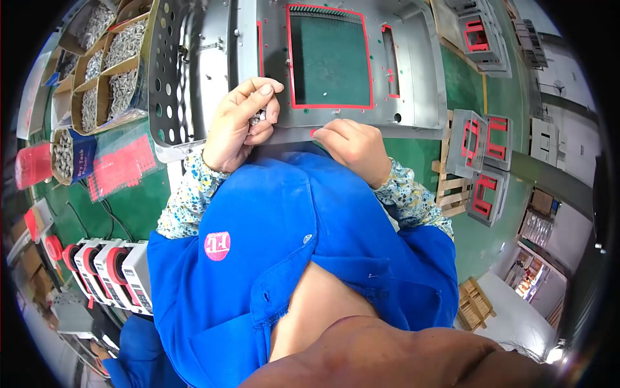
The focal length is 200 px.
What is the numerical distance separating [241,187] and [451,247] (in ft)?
1.008

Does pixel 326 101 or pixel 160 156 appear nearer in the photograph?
pixel 160 156

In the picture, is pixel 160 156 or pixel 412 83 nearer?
pixel 160 156

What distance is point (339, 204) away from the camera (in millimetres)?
206

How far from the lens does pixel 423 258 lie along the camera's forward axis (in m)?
0.217

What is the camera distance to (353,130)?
0.229 meters

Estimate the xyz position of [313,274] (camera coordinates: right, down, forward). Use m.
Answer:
(0.007, 0.065, 0.170)

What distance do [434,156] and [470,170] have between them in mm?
423

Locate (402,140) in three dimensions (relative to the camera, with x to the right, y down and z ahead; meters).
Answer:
(0.817, -0.517, 1.487)

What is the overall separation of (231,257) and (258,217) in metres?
0.047

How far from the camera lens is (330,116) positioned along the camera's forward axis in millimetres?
405

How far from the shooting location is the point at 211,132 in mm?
188

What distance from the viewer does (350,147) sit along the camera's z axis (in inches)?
8.90

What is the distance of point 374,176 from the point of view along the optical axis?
257 millimetres

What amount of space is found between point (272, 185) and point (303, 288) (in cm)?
10.8

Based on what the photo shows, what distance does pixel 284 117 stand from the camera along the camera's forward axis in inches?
14.93

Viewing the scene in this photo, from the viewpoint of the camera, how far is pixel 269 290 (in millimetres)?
136

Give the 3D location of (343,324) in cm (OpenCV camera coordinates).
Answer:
(1.8, 5.7, 7.9)

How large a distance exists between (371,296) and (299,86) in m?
0.483

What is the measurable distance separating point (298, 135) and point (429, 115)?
1.395ft
